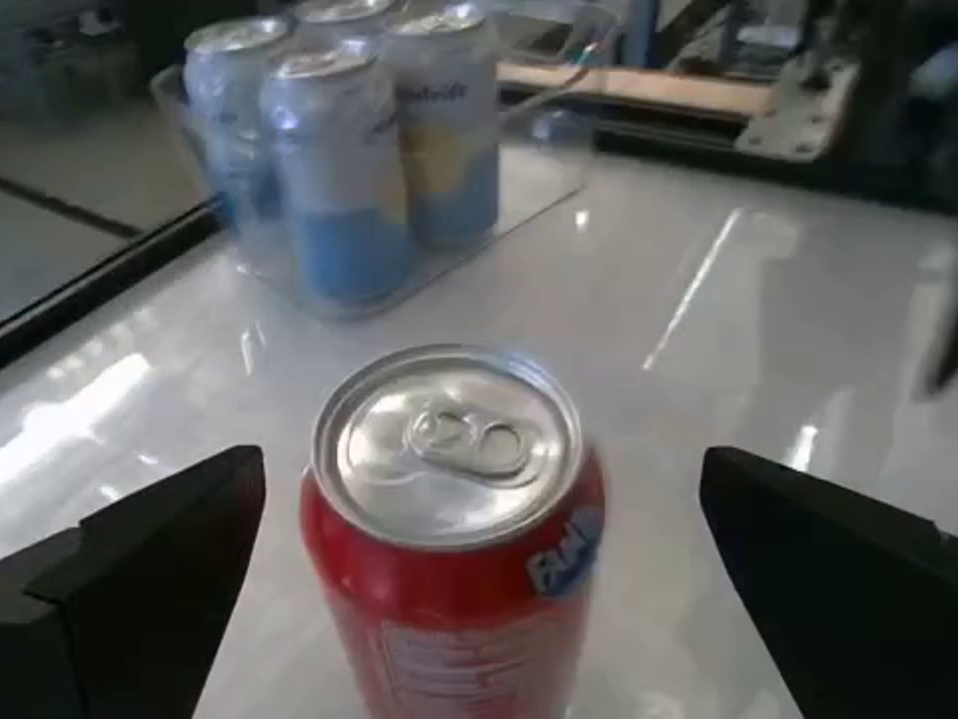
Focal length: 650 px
In standard image pixel coordinates, would the check x(the silver-topped can at <232, 48>) > x(the red can at <454, 496>) pass? -> no
In a depth map coloured red for near and blue for far, would the red can at <454, 496> be bluer than the silver-topped can at <232, 48>? -> no
Viewing this photo the right way up, on which side of the silver-topped can at <232, 48> does the red can at <454, 496> appear: left or right? -> right
If a vertical line through the gripper splits the frame and I delete the piece lacking the silver-blue can at <330, 88>, is it the left or right piece that gets deleted? -> right
Would it be a mistake to say the silver-topped can at <232, 48> is farther from the camera than the red can at <454, 496>? -> no
